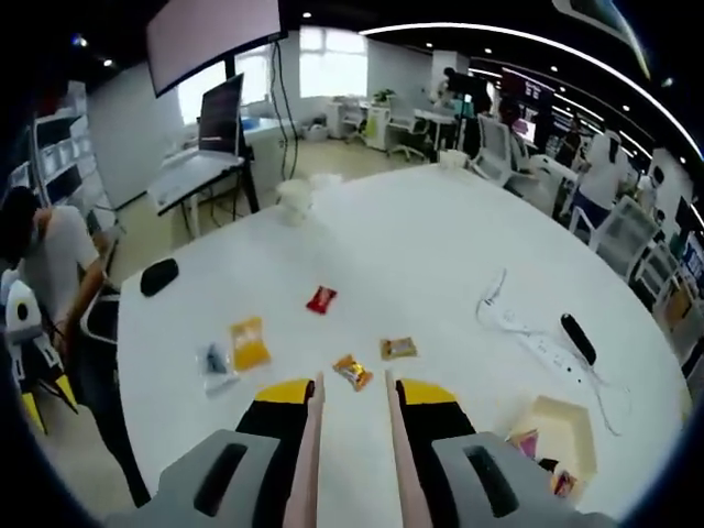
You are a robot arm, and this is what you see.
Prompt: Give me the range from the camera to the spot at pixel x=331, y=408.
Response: It's roughly 0.230 meters from the lens.

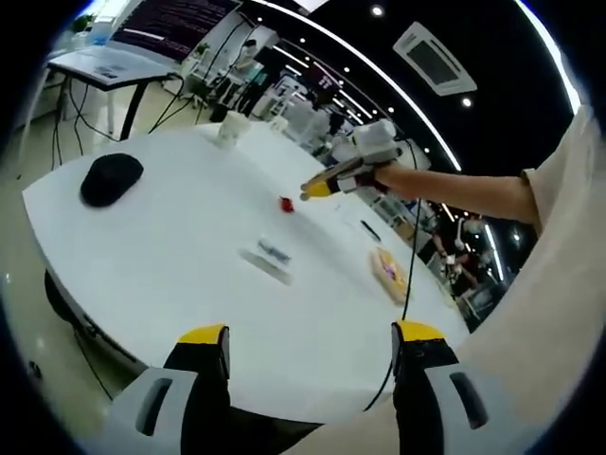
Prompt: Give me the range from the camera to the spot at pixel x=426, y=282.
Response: It's roughly 1.039 meters from the lens.

